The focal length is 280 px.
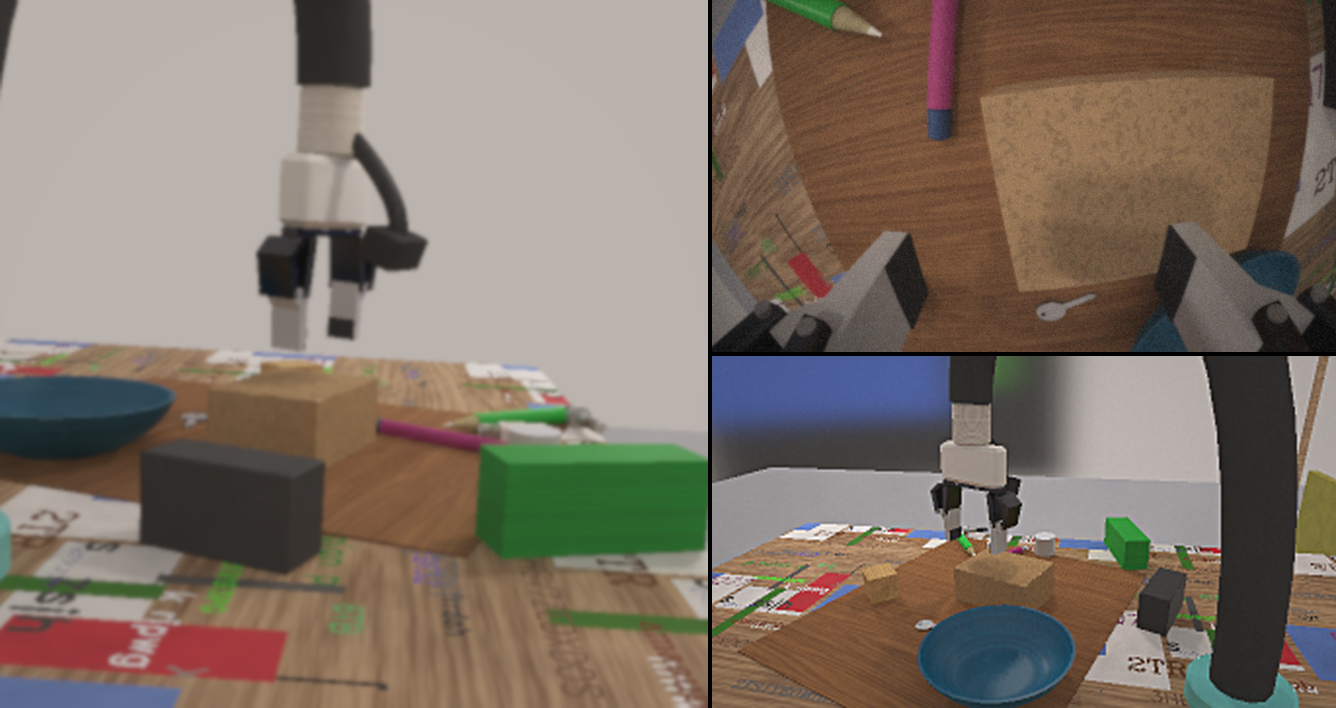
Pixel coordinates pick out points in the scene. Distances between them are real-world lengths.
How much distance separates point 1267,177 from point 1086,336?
0.175 meters

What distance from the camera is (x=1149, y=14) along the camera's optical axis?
104 mm

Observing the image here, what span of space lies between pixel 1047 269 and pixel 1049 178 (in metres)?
0.038

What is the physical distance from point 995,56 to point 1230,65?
123 millimetres

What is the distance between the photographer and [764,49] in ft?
0.371

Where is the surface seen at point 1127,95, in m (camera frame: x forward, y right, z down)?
(0.075, 0.031, -0.024)

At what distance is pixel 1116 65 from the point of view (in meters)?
0.115

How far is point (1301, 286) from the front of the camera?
0.182 m

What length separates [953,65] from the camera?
4.65 inches

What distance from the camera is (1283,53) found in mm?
102

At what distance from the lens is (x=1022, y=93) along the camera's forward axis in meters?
0.077

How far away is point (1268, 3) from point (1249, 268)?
7.28 inches

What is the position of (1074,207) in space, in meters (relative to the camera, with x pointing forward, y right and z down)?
(0.090, 0.016, 0.010)

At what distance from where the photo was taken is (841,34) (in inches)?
4.38

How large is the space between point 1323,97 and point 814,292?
0.456 meters

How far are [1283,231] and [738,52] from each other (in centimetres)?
44.4

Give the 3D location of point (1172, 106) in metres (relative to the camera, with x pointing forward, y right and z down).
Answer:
(0.076, 0.046, -0.021)

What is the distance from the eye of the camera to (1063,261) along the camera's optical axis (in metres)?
0.099
